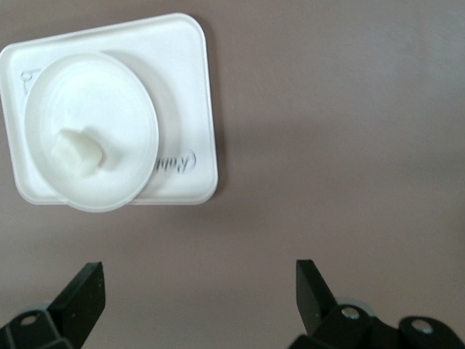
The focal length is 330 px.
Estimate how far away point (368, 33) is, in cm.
32.7
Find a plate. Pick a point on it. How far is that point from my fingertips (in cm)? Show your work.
Where the fingertips would meet: at (200, 266), depth ≈ 16.4 cm
Plate: at (109, 104), depth ≈ 42.1 cm
Ahead = object depth - fingertip depth = 42.1 - 16.4 = 25.7 cm
Right of the fingertips ≈ -13.4 cm
Down from the fingertips ≈ -11.7 cm
Straight-line distance = √(ahead² + right² + down²) = √(25.7² + (-13.4)² + (-11.7)²) = 31.3 cm
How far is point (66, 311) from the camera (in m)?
0.114
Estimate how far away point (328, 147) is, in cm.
35.4
